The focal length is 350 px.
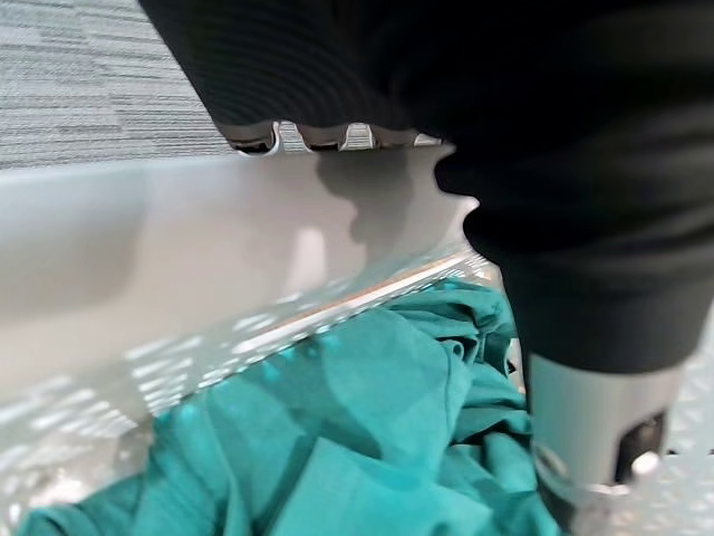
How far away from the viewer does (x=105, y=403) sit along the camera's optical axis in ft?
0.322

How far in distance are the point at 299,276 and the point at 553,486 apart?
0.078 metres

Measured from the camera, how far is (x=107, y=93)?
0.566 meters

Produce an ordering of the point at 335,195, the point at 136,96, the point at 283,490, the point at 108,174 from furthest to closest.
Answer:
1. the point at 136,96
2. the point at 283,490
3. the point at 335,195
4. the point at 108,174

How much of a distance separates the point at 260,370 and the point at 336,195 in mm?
102

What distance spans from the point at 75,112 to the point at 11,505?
0.624m

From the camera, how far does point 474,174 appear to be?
0.193 ft

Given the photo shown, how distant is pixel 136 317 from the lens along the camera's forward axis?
0.064 m

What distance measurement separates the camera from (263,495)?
12.6cm

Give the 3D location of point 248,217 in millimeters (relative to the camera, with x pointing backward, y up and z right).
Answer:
(-69, 14, -23)

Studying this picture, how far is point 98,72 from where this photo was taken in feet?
1.864

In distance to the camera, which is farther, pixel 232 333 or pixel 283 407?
pixel 283 407

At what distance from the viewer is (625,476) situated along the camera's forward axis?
0.074m

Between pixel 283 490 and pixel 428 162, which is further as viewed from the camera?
pixel 283 490

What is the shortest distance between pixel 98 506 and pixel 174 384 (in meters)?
0.065

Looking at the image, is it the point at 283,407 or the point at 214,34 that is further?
the point at 283,407

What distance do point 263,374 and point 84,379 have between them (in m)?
0.084

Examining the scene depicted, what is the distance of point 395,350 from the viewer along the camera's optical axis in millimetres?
162

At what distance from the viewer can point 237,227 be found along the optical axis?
0.068 meters

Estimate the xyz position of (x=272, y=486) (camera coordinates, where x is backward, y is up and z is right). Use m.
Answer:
(-0.127, -0.072, -0.033)

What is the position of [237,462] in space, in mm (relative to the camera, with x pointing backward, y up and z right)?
(-130, -65, -47)

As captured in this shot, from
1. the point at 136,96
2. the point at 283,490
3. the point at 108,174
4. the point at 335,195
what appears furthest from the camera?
the point at 136,96

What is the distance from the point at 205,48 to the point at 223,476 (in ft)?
0.432
